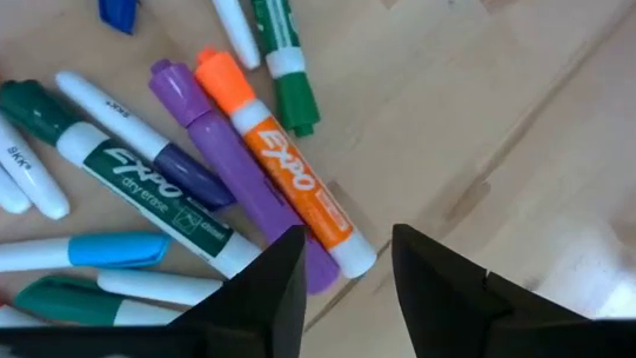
Does the straight-line distance between the gripper's fingertips and the orange marker seen at (x=288, y=183) exceed 11 cm? Return a boolean.
false
Does the purple marker seen at (x=229, y=177) have to shift right to be in line with the gripper, which stays put? Return a boolean.
true
